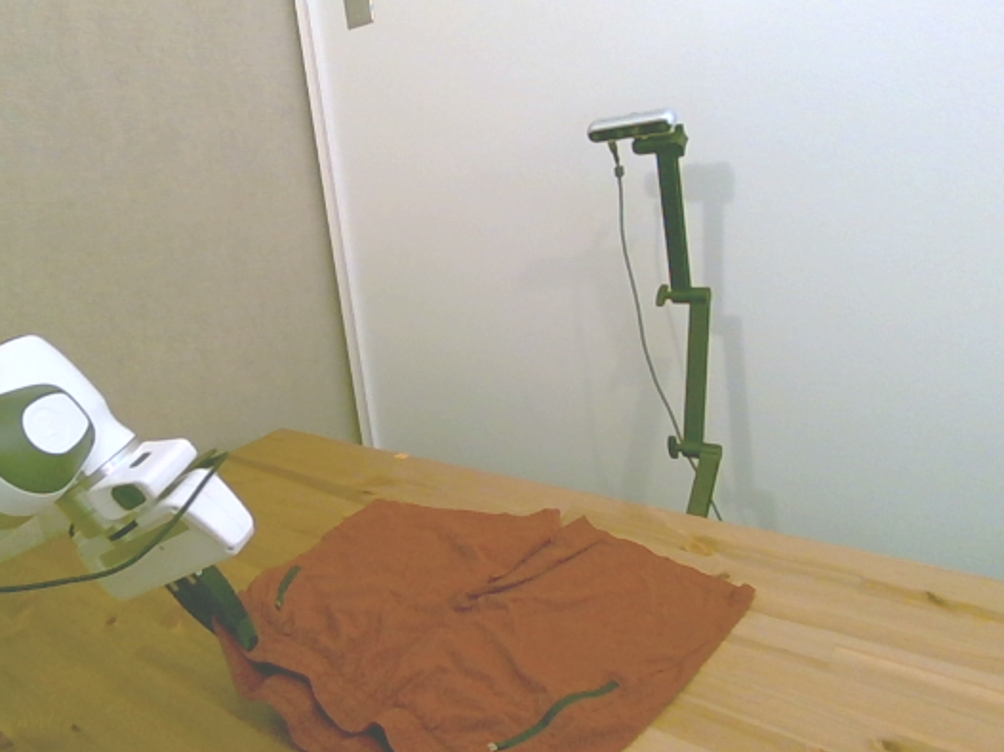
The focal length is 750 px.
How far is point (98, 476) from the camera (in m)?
0.626
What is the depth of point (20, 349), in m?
0.615
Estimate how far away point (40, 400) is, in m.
0.572
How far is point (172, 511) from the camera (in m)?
0.619
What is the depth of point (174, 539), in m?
0.644
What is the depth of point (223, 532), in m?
0.617
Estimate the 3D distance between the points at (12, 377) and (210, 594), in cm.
25.6
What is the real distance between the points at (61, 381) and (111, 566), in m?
0.193
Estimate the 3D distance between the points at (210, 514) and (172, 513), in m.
0.036
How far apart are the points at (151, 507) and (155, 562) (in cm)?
8.0
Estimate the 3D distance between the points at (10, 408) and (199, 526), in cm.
17.4
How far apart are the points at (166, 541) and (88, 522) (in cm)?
6.7
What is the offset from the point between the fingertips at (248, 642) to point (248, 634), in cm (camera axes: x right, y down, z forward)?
0.2, -1.0, -0.8
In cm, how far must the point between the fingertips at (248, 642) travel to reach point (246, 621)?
2.3
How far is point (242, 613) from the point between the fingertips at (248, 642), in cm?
3.1
